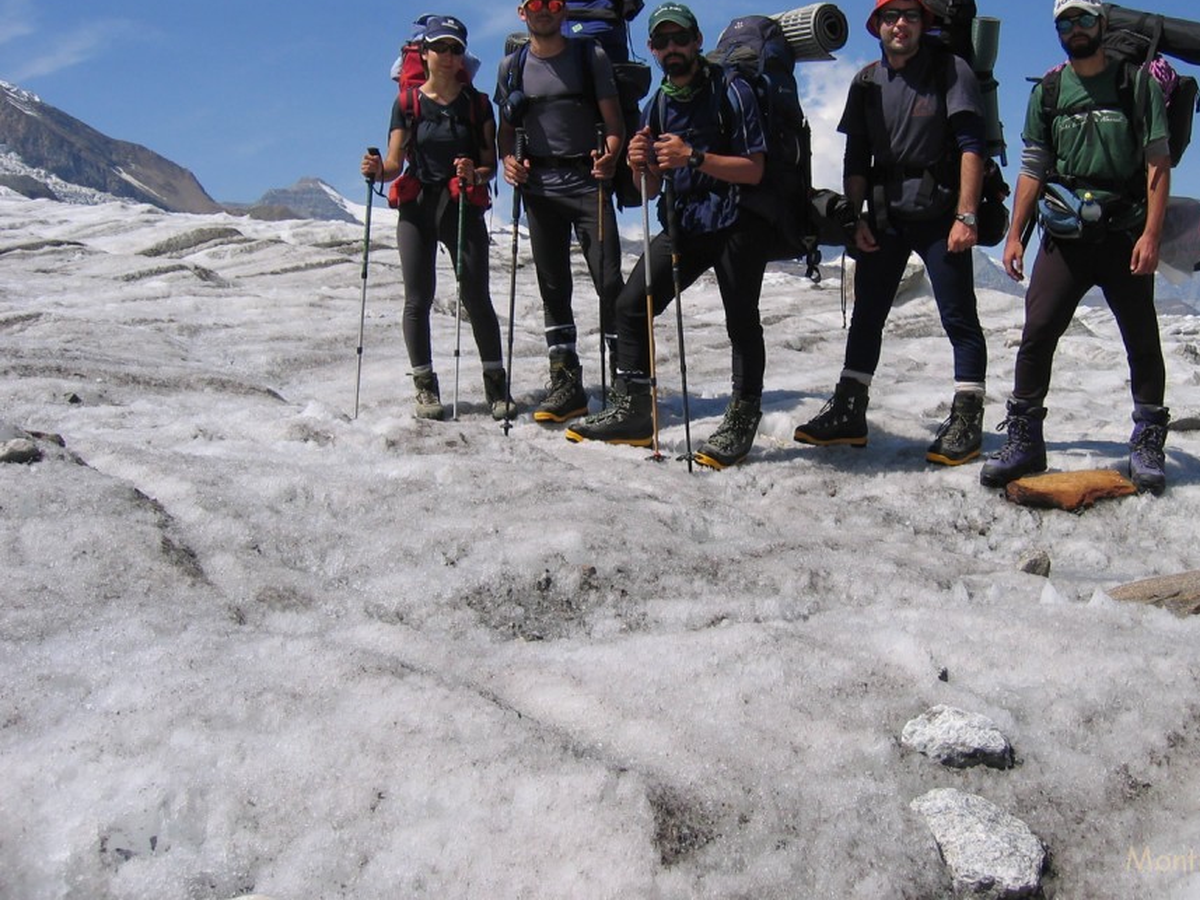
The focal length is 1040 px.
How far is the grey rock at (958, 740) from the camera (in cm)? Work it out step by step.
Edge pixels: (903, 727), (1015, 758)
Physical size ≈ 36.5 cm
Apparent size = √((1015 - 903)² + (758 - 727)²) = 116 px
Depth = focal length · physical size / apparent size = 1040 · 36.5 / 116 = 327.2 cm
